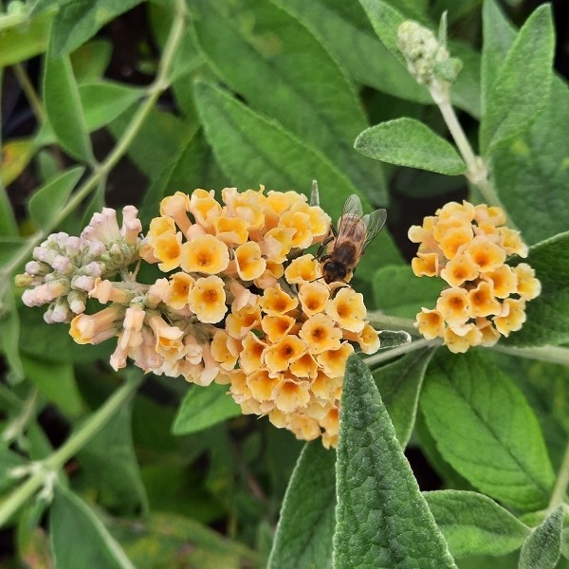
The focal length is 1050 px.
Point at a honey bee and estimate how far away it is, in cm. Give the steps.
Pixel: (349, 239)
Opposite edges: (325, 281), (376, 210)
Size in pixels = sqrt((376 - 325)**2 + (281 - 210)**2) = 87 px
Physical size ~ 1.6 cm
Distance = focal length * physical size / size in pixels = 1050 * 1.6 / 87 = 19.3 cm
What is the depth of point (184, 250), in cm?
16.8
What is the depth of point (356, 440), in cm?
16.0
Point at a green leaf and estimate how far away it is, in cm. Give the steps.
Pixel: (377, 488)
Opposite edges: (349, 357), (398, 566)
Size in pixels = sqrt((398 - 349)**2 + (566 - 357)**2) = 215 px
Physical size ~ 3.3 cm
Distance = focal length * physical size / size in pixels = 1050 * 3.3 / 215 = 16.1 cm
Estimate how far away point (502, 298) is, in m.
0.18
